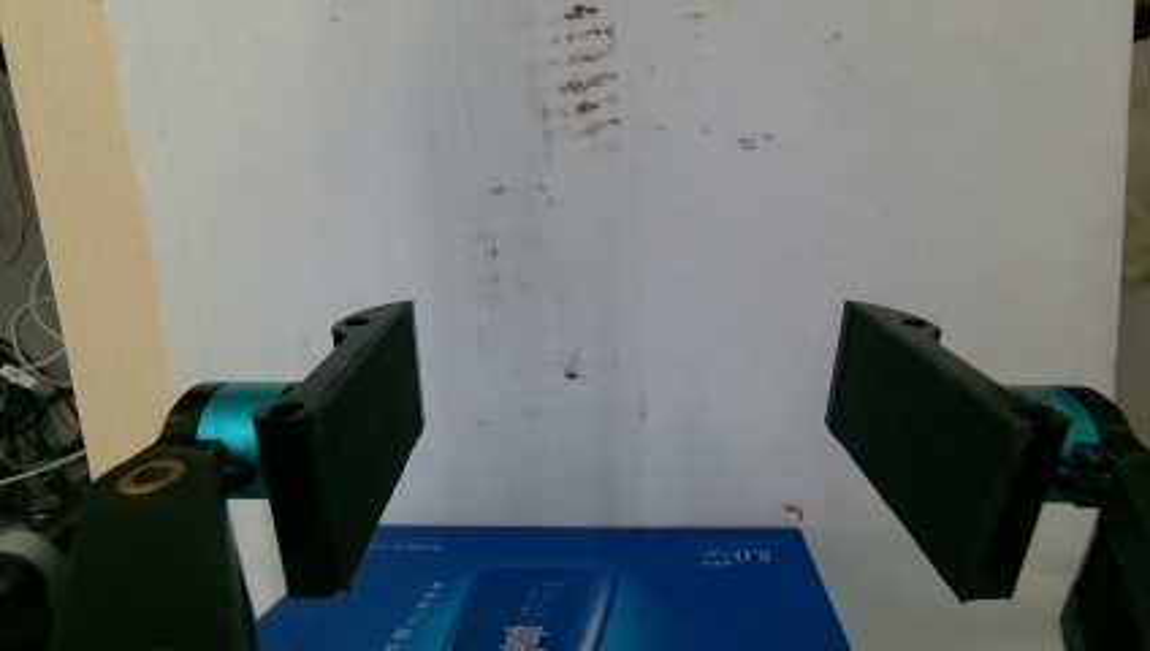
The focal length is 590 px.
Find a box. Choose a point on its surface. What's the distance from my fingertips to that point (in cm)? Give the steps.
Where the fingertips would meet: pixel (625, 364), depth ≈ 11.4 cm
Box: pixel (462, 589), depth ≈ 27.2 cm
Ahead = object depth − fingertip depth = 27.2 − 11.4 = 15.8 cm
Right of the fingertips ≈ -6.2 cm
Down from the fingertips ≈ 11.5 cm
Straight-line distance = √(ahead² + right² + down²) = √(15.8² + (-6.2)² + 11.5²) = 20.5 cm
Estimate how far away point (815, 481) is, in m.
0.301
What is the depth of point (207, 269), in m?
0.338
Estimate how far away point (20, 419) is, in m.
1.204
